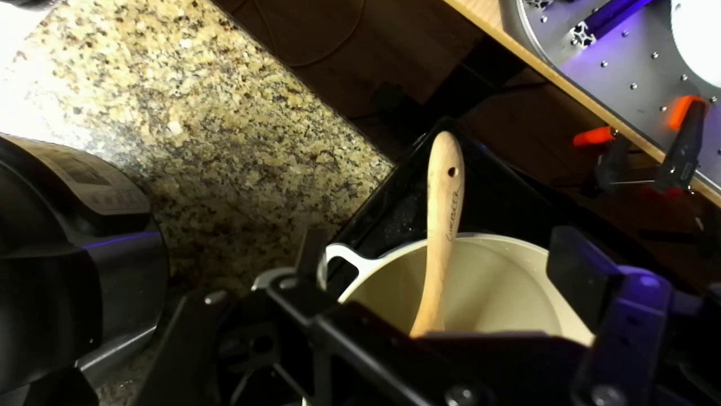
[request] From the camera's viewpoint, is the spoon handle at pixel (441, 215) closer in than the pale tan liquid at pixel (490, 293)? Return a boolean.
[reply] True
[request] pixel (496, 231) or pixel (276, 19) nearer to camera
[reply] Pixel (496, 231).
[request] Determine whether pixel (519, 330) is positioned farther from the camera than pixel (246, 216). Return a boolean.
[reply] False
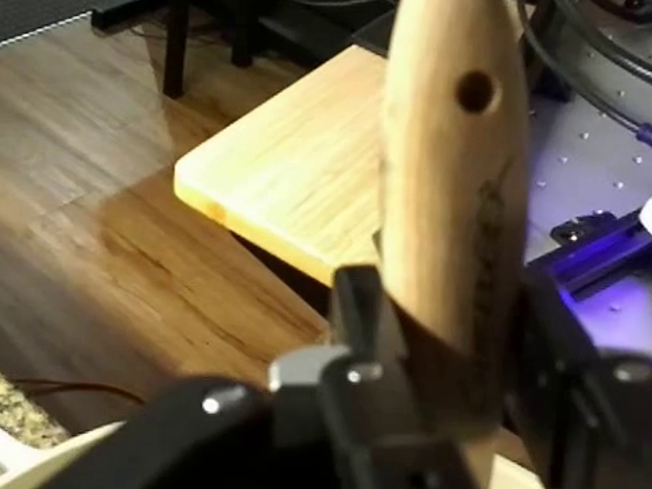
[request] From the camera's viewpoint, is pixel (244, 270) closer in than the wooden spoon at pixel (454, 147)? Return a boolean.
[reply] False
[request] pixel (350, 368) or pixel (648, 202) nearer to camera
[reply] Pixel (350, 368).
[request] Determine whether pixel (213, 232) is positioned farther from the camera than pixel (78, 391). Return a boolean.
[reply] True
